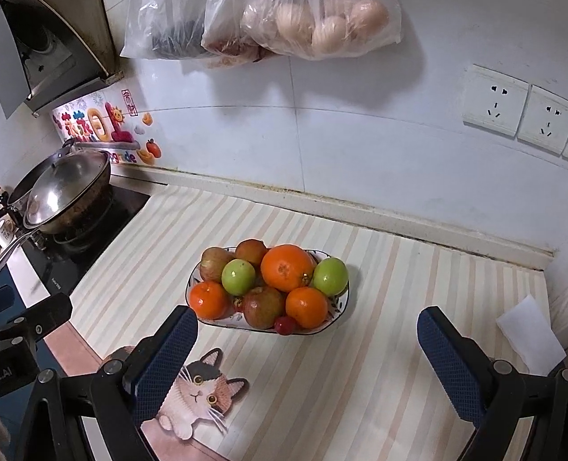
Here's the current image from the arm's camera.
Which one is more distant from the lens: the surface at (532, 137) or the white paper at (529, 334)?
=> The white paper at (529, 334).
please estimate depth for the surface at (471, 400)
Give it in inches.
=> Approx. 2.3 inches.
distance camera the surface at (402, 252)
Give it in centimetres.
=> Approx. 48.4 centimetres.
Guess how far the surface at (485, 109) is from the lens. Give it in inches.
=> Approx. 10.9 inches.
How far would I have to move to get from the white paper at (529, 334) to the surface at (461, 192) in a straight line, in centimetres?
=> Approx. 28.3 centimetres.
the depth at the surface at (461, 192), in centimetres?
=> Approx. 39.3 centimetres.
